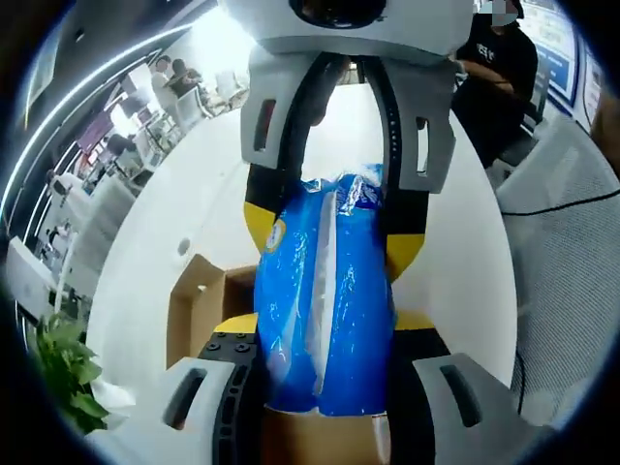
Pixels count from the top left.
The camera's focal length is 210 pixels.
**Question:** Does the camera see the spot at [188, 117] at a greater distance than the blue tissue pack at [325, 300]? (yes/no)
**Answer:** Yes

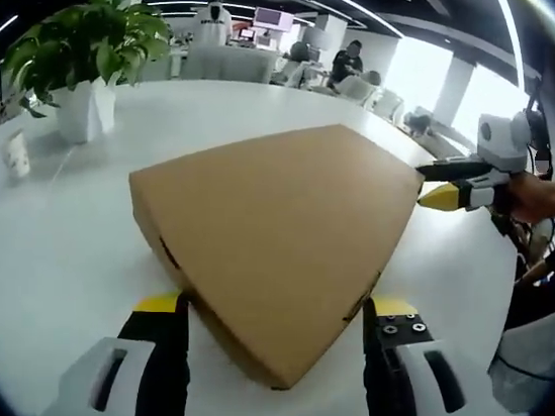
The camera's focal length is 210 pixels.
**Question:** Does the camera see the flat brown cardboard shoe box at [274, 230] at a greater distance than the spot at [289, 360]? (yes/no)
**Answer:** Yes

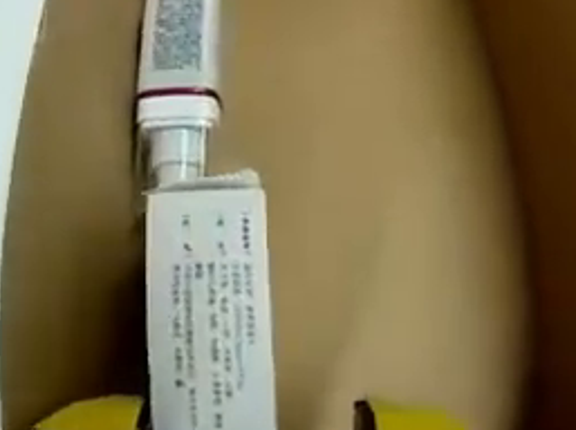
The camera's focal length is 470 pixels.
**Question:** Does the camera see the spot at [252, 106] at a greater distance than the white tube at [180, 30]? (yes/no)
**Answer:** Yes

